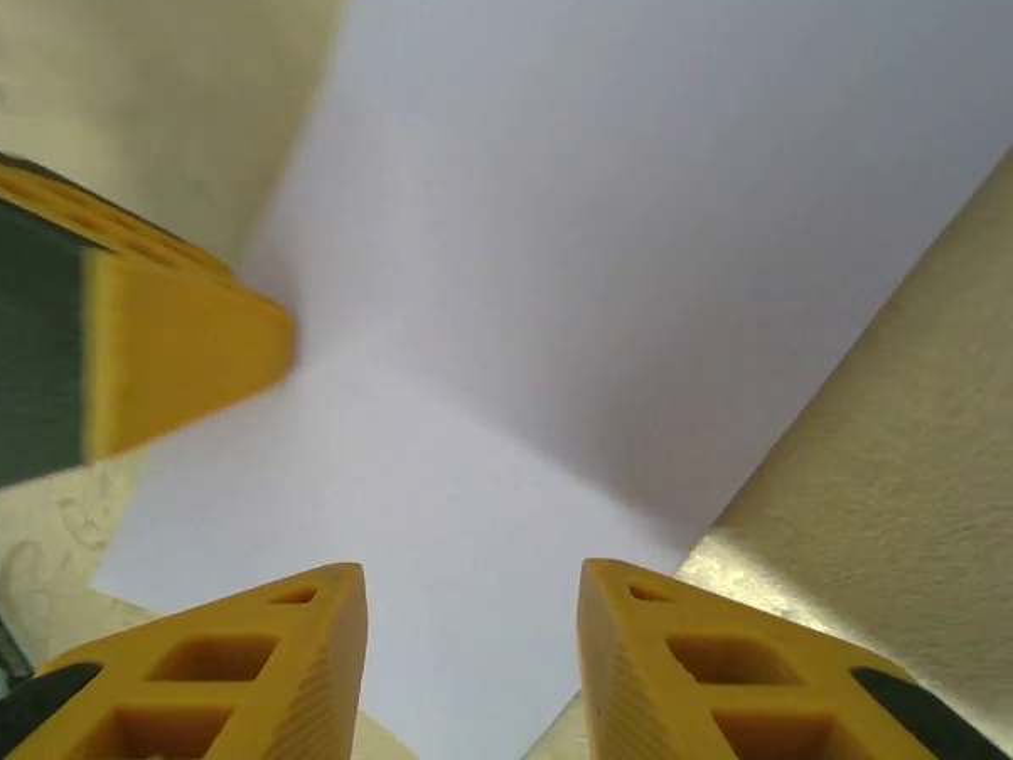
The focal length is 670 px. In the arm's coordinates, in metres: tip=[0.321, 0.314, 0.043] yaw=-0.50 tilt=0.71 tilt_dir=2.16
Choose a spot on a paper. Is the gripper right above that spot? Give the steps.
Paper: pixel (602, 199)
Spot straight below the gripper: (583, 519)
Offset right in the image ≈ 0.003 m
Offset up in the image ≈ 0.055 m
Image right, in the arm's axes = (cos(yaw), sin(yaw)) = (cos(-0.50), sin(-0.50)) = (0.878, -0.479)
Image up, in the arm's axes = (-sin(yaw), cos(yaw)) = (0.479, 0.878)
Move = offset right * image right + offset up * image up = 0.003 * (0.878, -0.479) + 0.055 * (0.479, 0.878) = (0.029, 0.047) m
New position = tip + move = (0.321, 0.314) + (0.029, 0.047) = (0.350, 0.361) m
Distance to move = sqrt(0.029^2 + 0.047^2) = 0.055 m
Lined up (within 0.02 m)? 0.055 >= 0.02, so no
